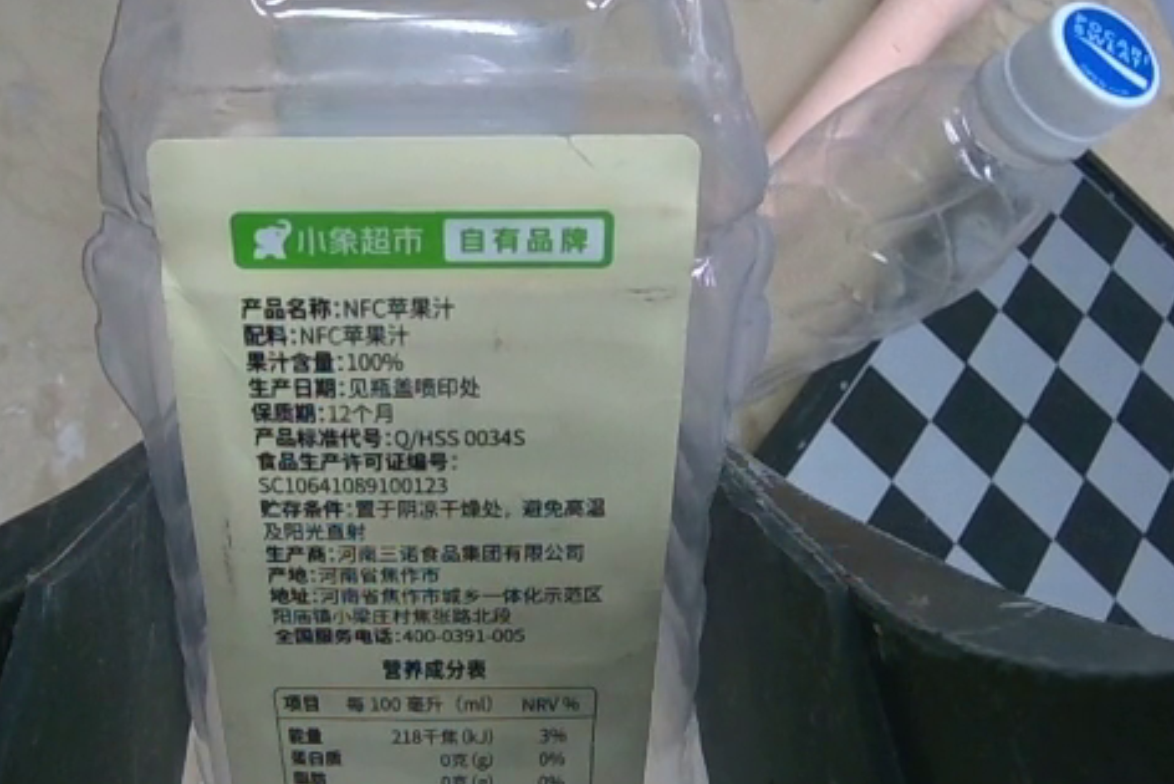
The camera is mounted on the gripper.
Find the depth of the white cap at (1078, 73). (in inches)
Depth: 8.5 in.
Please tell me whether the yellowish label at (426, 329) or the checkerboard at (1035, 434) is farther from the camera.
The checkerboard, I'd say.
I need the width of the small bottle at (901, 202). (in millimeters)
Close to 62 mm.
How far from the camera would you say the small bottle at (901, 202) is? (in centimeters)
The camera is 25.7 cm from the small bottle at (901, 202).
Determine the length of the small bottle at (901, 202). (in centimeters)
10.6 cm or so.
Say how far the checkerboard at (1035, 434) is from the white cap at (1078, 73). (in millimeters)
Approximately 256 mm.
